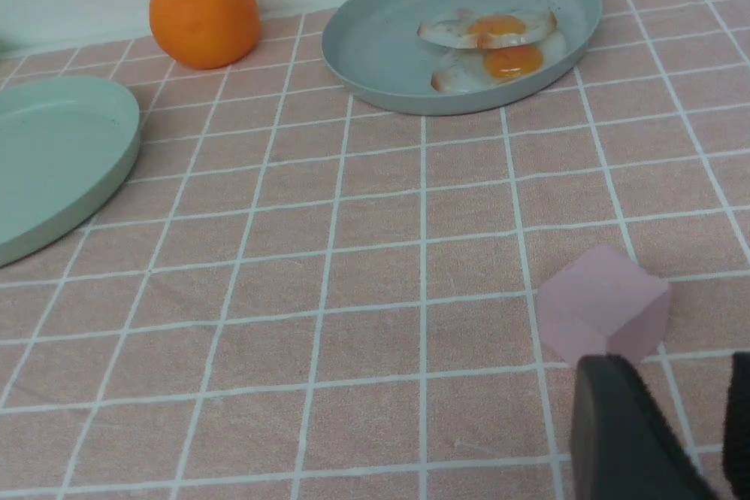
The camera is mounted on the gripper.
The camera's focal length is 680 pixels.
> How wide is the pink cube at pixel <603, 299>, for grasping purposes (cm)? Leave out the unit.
5.1
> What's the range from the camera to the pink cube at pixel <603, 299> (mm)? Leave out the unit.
253
